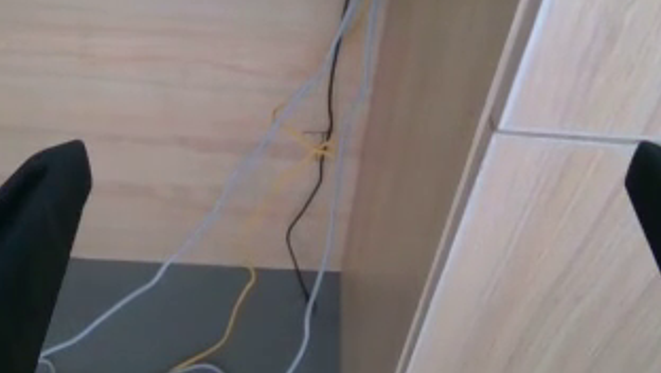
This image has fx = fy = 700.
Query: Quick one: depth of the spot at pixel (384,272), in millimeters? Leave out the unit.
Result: 829
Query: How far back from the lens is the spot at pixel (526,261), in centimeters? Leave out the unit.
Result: 56.8
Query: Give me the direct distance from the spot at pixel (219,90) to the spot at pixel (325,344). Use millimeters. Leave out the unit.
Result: 496
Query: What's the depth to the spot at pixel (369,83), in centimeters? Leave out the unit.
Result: 104.5
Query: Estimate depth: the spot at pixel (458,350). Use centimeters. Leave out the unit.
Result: 66.5
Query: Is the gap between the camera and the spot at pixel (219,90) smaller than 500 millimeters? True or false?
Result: false
